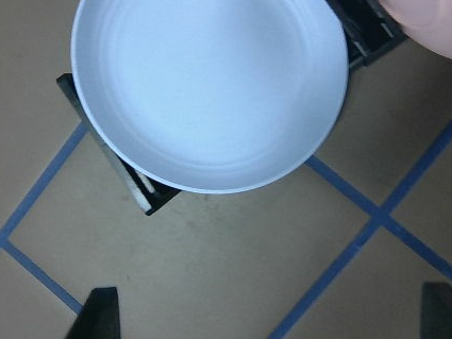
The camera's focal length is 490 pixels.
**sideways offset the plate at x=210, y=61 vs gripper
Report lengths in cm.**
left by 3 cm

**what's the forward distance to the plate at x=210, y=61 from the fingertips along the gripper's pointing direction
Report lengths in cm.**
23 cm

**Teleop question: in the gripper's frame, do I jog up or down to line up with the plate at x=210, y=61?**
up

